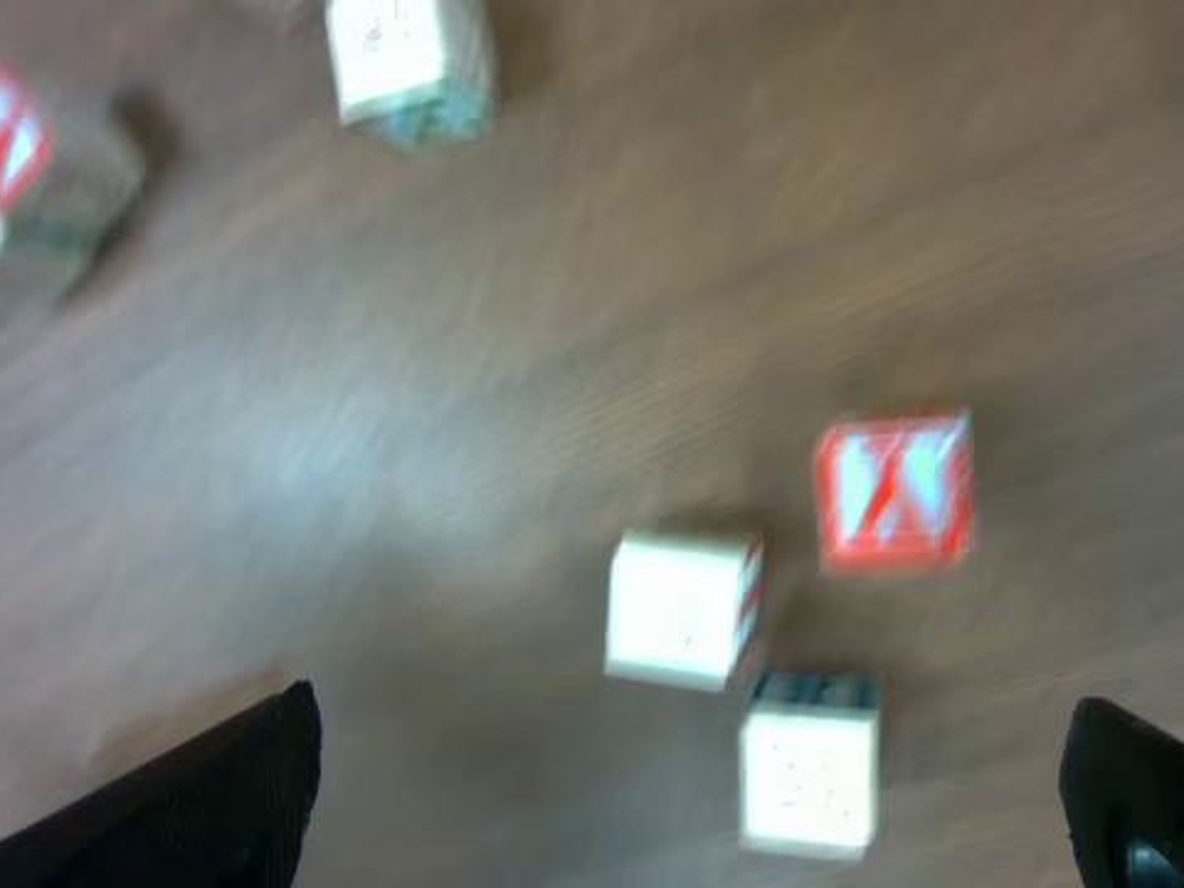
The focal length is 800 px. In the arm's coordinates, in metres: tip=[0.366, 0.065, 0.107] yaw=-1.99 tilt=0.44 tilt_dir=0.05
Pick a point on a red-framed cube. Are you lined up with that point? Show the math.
Red-framed cube: pixel (891, 472)
Spot straight below the gripper: (786, 557)
Error right in the picture ≈ 0.025 m
Error up in the picture ≈ 0.025 m
Picture right, in the arm's axes = (cos(yaw), sin(yaw)) = (cos(-1.99), sin(-1.99)) = (-0.407, -0.913)
Picture up, in the arm's axes = (-sin(yaw), cos(yaw)) = (0.913, -0.407)
Move = error right · picture right + error up · picture up = 0.025 · (-0.407, -0.913) + 0.025 · (0.913, -0.407) = (0.013, -0.033) m
Goal = tip + move = (0.366, 0.065) + (0.013, -0.033) = (0.379, 0.032) m
Distance to move = √(0.013² + (-0.033)²) = 0.035 m
Lined up (within 0.02 m)? 0.035 ≥ 0.02, so no
